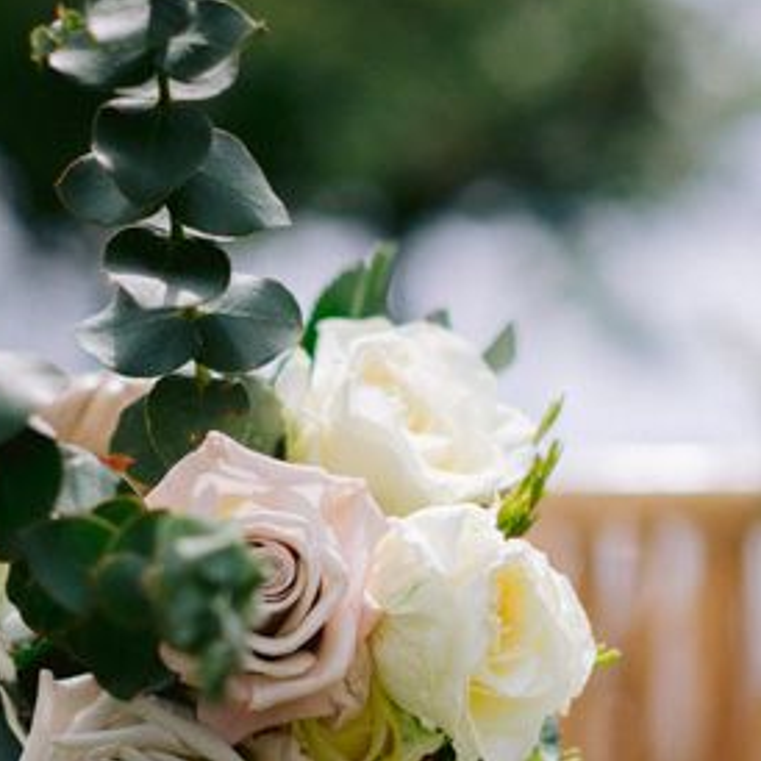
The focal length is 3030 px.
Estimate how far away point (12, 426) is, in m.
0.771
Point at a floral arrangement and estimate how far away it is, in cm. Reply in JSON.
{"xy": [129, 515], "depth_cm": 77.8}
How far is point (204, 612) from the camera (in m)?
0.730
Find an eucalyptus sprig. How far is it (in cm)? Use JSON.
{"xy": [162, 81], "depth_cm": 81.6}
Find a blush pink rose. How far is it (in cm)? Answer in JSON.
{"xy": [295, 579], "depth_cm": 79.2}
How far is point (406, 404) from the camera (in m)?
0.853
